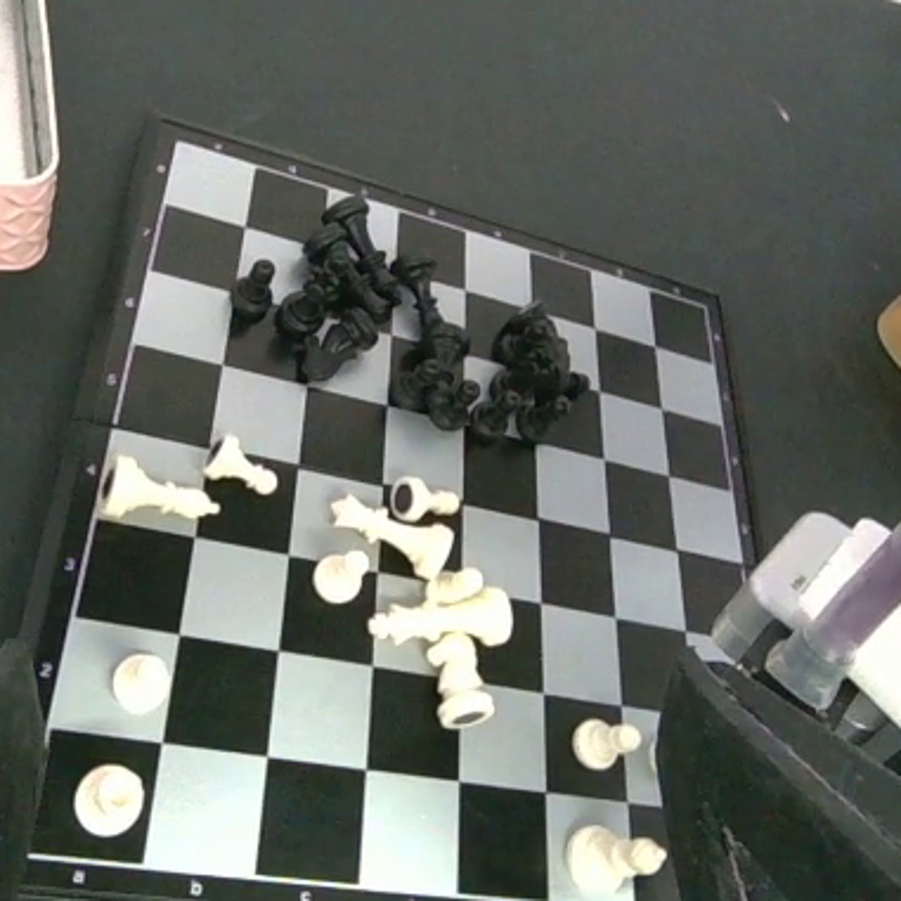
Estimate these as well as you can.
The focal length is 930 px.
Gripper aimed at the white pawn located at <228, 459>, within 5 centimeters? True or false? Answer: false
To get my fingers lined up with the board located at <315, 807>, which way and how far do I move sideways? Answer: 1.2 centimeters left
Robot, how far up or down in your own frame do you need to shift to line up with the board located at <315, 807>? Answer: 15.7 centimeters down
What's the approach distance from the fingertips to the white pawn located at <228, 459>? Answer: 18.8 centimeters
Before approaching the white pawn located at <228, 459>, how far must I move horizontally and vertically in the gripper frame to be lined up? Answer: 4.2 centimeters left, then 7.9 centimeters down
